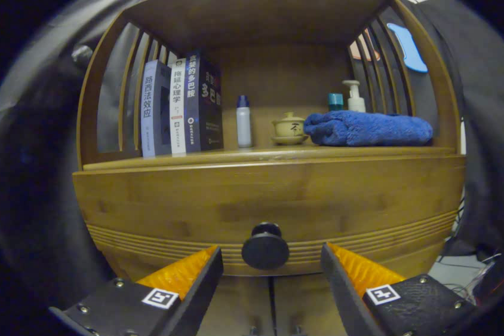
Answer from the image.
The true width of the round black knob at (264, 246) is 0.037 meters.
The nearer to the camera, of the folded blue towel at (369, 129) and the lidded tea cup at (288, 128), is the folded blue towel.
